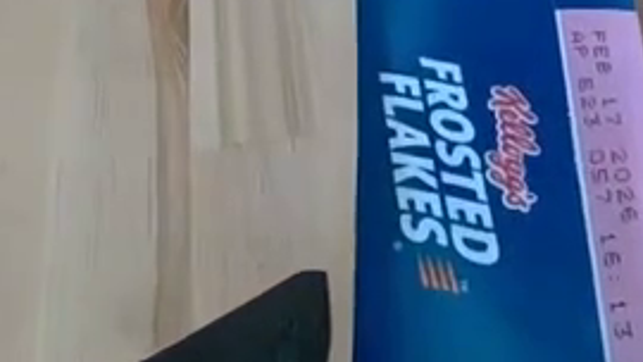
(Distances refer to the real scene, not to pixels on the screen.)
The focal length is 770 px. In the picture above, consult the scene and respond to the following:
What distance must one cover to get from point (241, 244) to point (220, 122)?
0.145ft

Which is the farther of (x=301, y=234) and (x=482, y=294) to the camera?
(x=301, y=234)

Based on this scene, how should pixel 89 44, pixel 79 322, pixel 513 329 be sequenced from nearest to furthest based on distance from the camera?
pixel 513 329 < pixel 79 322 < pixel 89 44

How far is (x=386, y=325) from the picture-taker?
92 mm

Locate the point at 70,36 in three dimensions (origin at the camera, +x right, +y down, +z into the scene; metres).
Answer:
(-0.085, -0.050, 0.288)

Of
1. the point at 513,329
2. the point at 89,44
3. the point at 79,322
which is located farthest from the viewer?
the point at 89,44

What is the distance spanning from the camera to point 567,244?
9.2cm

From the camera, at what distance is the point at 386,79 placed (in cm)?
10.8

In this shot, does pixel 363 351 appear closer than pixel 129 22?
Yes

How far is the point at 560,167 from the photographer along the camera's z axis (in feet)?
0.317

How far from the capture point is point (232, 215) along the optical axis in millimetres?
243

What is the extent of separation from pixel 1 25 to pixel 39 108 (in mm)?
42

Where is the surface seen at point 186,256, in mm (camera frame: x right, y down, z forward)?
(-38, 22, 240)

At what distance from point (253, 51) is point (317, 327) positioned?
0.184 m

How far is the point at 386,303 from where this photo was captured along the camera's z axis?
93 mm

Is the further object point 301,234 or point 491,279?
point 301,234

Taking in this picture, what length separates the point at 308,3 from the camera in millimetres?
278

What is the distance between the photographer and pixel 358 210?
0.100 m

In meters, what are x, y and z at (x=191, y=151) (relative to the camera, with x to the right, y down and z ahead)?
(-0.040, -0.010, 0.257)

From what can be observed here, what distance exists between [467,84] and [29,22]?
0.228 m

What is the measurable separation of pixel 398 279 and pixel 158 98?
0.190 meters

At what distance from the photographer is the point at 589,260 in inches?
3.55

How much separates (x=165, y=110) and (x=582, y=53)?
183 mm
